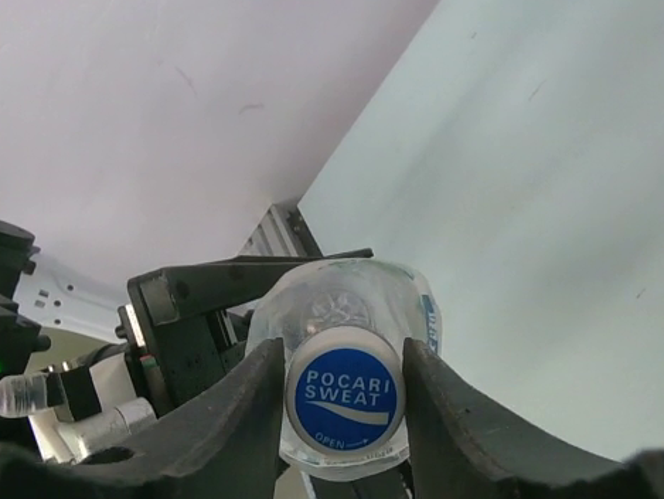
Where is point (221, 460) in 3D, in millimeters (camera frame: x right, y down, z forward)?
(-15, 29, 75)

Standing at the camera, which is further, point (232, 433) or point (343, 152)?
point (343, 152)

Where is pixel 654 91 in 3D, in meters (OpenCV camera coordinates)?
(0.268, -0.131, 0.457)

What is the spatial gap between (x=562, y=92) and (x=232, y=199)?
0.513 metres

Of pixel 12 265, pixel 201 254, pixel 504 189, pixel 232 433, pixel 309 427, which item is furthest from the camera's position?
pixel 201 254

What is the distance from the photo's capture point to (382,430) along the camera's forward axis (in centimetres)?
12.5

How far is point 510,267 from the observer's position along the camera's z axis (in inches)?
20.16

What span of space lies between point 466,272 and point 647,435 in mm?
225

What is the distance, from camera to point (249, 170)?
854 mm

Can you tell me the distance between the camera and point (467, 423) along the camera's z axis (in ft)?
0.282

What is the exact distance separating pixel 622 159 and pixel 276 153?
515 millimetres

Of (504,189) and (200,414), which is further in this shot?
(504,189)

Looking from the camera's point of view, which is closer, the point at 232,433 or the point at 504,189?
the point at 232,433

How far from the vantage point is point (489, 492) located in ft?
0.193

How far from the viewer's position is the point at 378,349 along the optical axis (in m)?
0.128

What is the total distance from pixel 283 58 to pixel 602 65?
1.373 ft

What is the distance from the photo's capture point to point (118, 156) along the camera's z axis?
775 millimetres

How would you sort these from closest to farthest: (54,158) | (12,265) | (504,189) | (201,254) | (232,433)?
(232,433) → (12,265) → (504,189) → (54,158) → (201,254)

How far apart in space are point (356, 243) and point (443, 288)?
169 millimetres

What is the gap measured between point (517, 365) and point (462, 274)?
11.5 cm

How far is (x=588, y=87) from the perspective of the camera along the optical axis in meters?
0.510

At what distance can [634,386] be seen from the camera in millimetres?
392

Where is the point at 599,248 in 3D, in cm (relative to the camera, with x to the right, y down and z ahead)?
(22.1, 0.0, 45.0)
